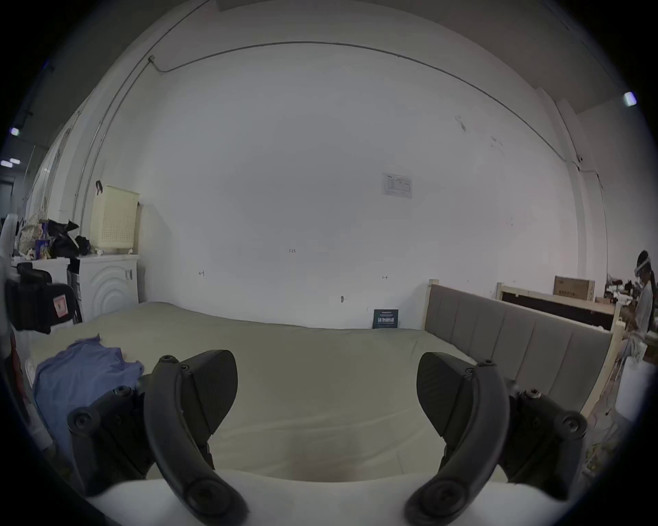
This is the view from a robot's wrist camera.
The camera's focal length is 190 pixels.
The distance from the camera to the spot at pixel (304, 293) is 1.21 m.
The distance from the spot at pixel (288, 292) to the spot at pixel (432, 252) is 1.02 m.
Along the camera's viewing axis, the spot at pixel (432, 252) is 1.26 m out.
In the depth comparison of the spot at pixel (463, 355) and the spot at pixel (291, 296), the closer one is the spot at pixel (463, 355).
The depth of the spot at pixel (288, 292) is 1.20 m.
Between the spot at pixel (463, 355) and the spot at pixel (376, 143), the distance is 1.40 m.
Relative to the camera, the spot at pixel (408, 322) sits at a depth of 1.26 m.
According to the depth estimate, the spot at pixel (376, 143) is 1.20 m from the camera.
